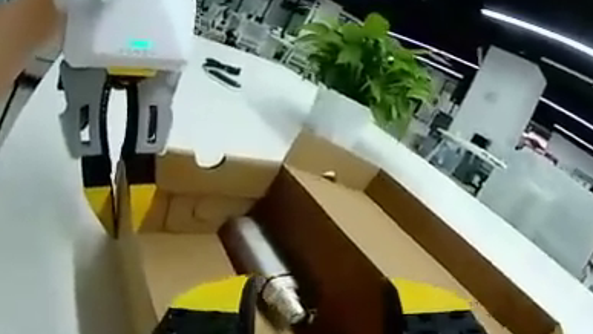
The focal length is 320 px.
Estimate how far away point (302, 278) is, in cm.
25.7
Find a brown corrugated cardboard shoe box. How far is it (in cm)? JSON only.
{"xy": [348, 229], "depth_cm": 25.1}
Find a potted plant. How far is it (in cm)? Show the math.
Position in the image: (371, 77)
Endpoints: (321, 85), (426, 70)
Apparent size = sqrt((426 - 321)**2 + (85 - 70)**2) = 106 px
Physical size ~ 25.2 cm
Distance = focal length * physical size / apparent size = 320 * 25.2 / 106 = 76.1 cm
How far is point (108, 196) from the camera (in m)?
0.19
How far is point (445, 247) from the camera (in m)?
0.32
